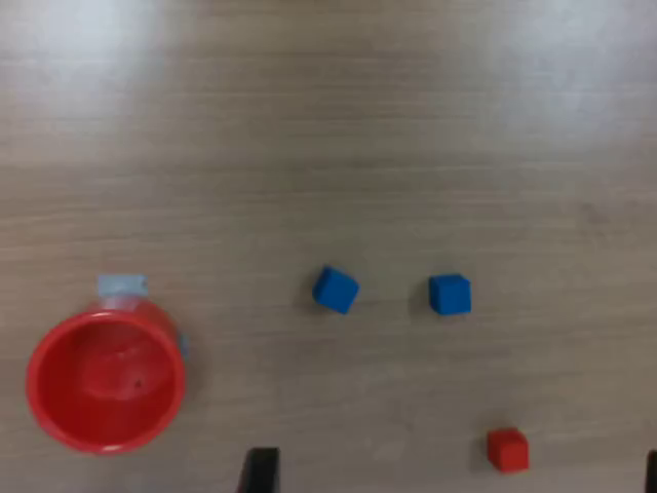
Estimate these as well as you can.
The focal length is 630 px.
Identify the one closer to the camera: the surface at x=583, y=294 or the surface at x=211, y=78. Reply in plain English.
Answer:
The surface at x=211, y=78 is the nearer one.
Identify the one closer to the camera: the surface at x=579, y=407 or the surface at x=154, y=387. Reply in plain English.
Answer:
The surface at x=154, y=387 is the nearer one.
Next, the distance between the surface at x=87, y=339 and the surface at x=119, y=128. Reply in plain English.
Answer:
Best guess: 154 millimeters.
